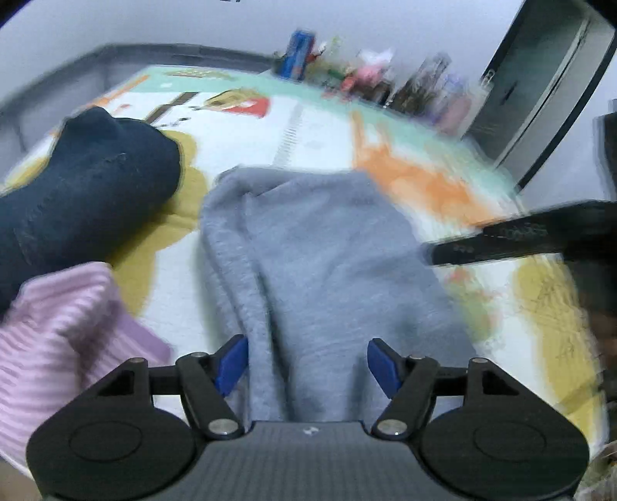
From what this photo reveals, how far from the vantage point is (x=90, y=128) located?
0.21 metres

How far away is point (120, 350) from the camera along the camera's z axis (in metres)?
0.17

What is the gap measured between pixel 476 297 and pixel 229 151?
39.0cm

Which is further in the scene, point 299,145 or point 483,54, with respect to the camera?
point 483,54

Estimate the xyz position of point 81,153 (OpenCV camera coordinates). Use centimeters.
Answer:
(-21.2, -11.3, 19.0)

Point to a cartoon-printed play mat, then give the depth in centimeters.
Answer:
(319,127), 49.8 centimeters

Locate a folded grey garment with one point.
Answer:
[324,261]

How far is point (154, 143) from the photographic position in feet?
0.76

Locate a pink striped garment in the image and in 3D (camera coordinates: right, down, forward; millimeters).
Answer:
(65, 331), at (-139, 32, 120)

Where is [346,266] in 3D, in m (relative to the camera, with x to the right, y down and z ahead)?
(0.027, -0.006, 0.210)

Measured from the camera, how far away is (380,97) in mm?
695

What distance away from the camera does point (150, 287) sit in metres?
0.23

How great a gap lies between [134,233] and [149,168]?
6.8 cm

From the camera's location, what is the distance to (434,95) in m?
0.70

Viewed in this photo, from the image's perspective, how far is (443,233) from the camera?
39.1 cm

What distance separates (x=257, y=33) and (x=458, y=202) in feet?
4.28

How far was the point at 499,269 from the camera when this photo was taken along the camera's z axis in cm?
38.9

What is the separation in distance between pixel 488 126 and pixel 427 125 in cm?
183.3

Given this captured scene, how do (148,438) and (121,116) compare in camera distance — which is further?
(121,116)

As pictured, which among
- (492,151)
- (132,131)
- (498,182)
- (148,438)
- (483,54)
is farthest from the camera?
(492,151)
